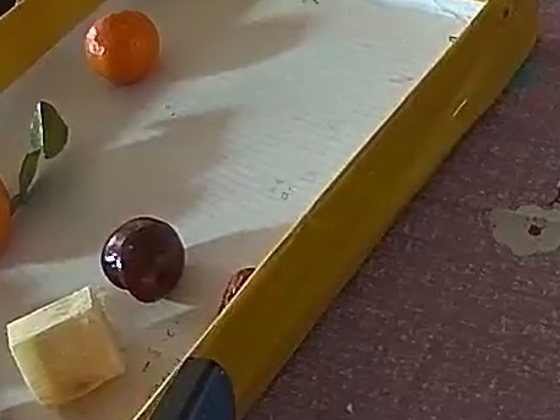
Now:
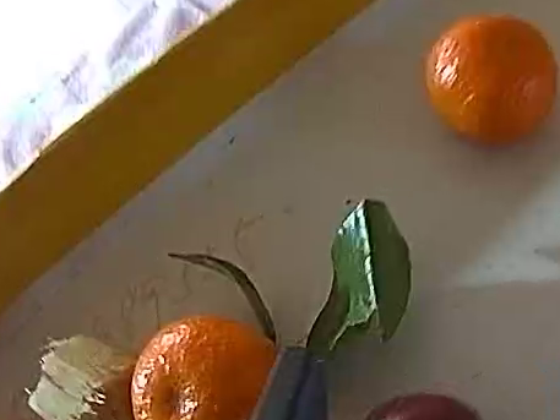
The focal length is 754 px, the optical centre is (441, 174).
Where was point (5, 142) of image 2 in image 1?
out of view
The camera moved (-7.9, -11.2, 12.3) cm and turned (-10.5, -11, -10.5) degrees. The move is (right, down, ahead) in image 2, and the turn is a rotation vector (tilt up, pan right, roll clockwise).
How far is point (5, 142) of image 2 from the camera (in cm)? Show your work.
Same point in image 1: out of view, so can't triangulate
Depth by eye ≈ 23.5 cm
